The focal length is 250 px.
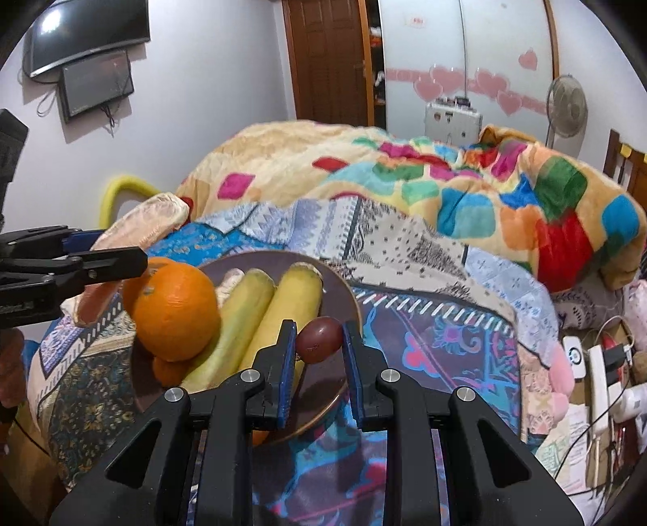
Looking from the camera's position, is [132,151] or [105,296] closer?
[105,296]

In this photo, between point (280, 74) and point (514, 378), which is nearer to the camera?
point (514, 378)

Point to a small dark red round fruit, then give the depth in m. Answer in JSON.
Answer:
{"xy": [320, 339], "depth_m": 0.110}

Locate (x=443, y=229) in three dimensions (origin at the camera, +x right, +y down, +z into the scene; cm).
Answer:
(22.8, -7.0, 40.3)

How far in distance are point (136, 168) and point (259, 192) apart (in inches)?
41.68

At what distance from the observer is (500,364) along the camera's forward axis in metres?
0.144

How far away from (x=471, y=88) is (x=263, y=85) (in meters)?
1.825

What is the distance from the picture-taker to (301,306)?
17.1 centimetres

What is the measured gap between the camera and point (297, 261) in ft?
0.778

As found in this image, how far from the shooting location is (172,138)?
1187mm

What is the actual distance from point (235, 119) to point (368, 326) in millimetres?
2064

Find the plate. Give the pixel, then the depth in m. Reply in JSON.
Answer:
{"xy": [343, 291], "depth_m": 0.197}

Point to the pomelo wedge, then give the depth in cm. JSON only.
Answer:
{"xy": [145, 222], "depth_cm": 13.6}

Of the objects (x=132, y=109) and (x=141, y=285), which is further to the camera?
(x=132, y=109)

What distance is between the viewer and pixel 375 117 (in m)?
1.677

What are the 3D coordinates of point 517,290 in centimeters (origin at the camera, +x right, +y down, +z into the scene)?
(33.7, 3.6, 31.7)

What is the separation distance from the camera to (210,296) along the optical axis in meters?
0.140

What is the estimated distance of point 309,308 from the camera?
17.4 centimetres

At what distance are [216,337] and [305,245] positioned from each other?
0.261 metres

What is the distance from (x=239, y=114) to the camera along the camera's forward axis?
5.620ft
